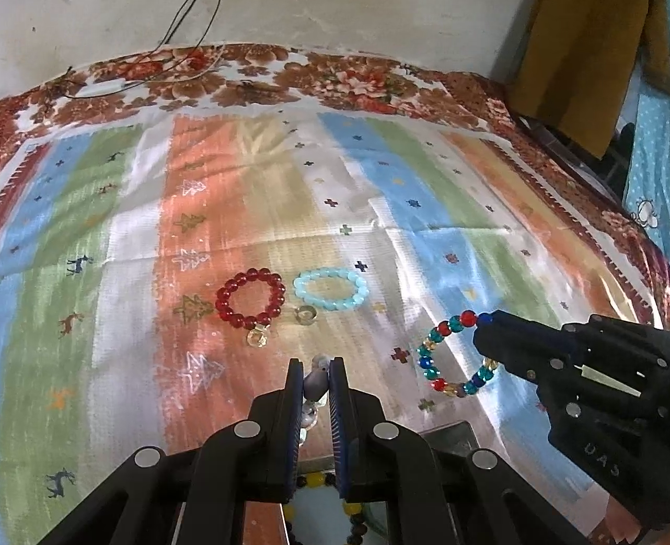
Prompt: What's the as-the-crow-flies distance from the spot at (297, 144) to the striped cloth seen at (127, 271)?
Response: Roughly 0.373 m

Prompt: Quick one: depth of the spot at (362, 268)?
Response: Roughly 0.377 m

